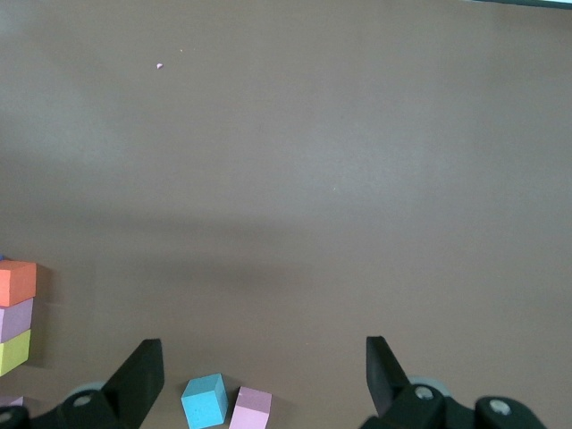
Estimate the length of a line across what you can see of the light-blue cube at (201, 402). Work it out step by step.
Actual size ≈ 7.5 cm
Edges: (183, 407), (226, 397)
Size in pixels = √((226 − 183)² + (407 − 397)²) = 44 px
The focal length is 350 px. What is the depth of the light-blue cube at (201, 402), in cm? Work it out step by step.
Depth = focal length × actual size ÷ size in pixels = 350 × 7.5 ÷ 44 = 59.7 cm
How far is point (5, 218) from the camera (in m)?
0.62
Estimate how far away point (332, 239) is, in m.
0.61
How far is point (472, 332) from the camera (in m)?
0.61
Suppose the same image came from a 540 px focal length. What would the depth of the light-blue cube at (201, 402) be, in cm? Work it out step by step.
Depth = focal length × actual size ÷ size in pixels = 540 × 7.5 ÷ 44 = 92.0 cm
